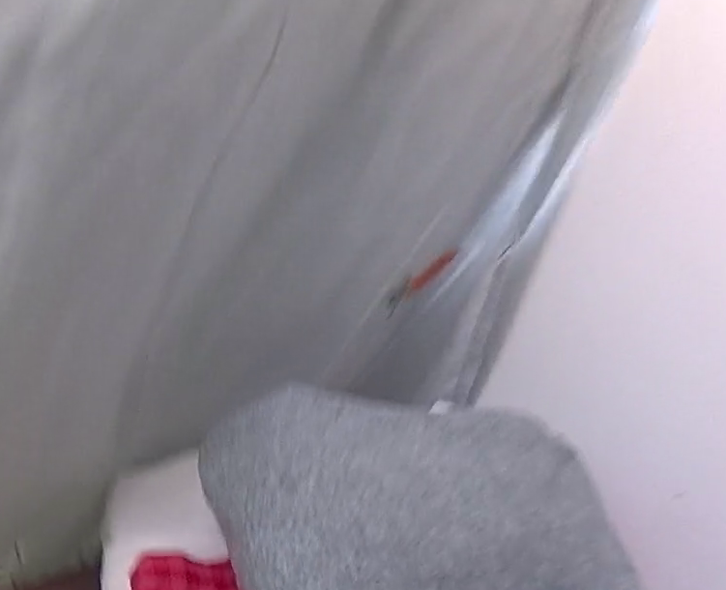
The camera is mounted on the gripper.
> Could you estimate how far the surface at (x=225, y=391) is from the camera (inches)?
16.0 in
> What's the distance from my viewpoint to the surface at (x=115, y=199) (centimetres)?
29.5 cm
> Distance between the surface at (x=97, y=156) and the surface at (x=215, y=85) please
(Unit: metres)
0.060 m
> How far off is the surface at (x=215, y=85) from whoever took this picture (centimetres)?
30.3 cm
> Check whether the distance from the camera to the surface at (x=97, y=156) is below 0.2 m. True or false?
false
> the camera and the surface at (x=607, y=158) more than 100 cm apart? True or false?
false
